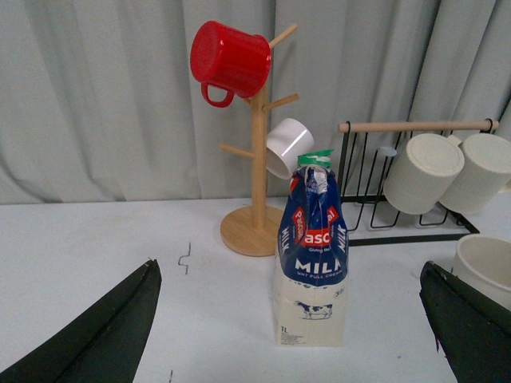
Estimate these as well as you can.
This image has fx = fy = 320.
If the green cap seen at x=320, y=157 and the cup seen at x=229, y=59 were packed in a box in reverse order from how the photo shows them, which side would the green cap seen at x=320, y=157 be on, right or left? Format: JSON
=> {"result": "left"}
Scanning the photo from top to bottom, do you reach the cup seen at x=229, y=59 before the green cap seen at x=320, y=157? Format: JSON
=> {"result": "yes"}
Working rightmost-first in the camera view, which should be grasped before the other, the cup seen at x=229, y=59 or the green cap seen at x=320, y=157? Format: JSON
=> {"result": "the green cap"}
